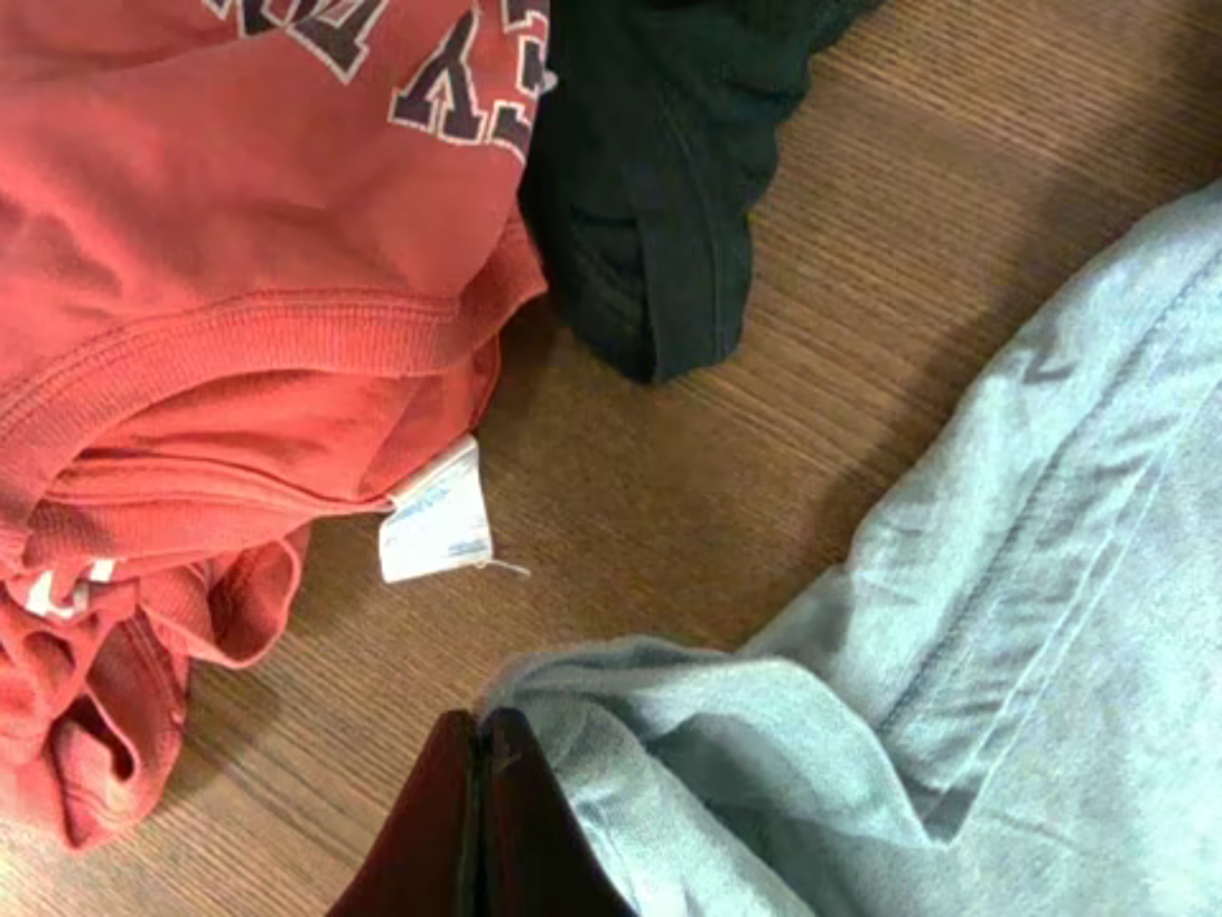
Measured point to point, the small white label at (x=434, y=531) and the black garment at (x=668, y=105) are 5.1 in apart.
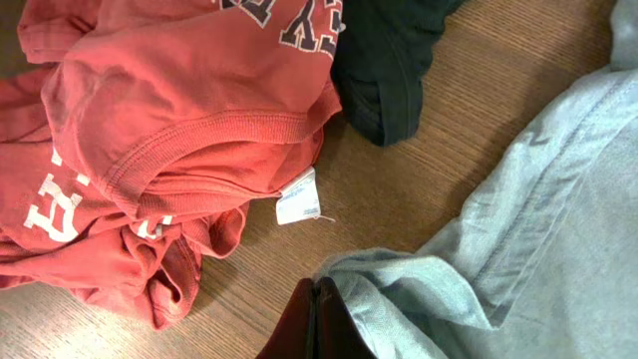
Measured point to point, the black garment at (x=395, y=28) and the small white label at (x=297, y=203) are 5.3 in apart.
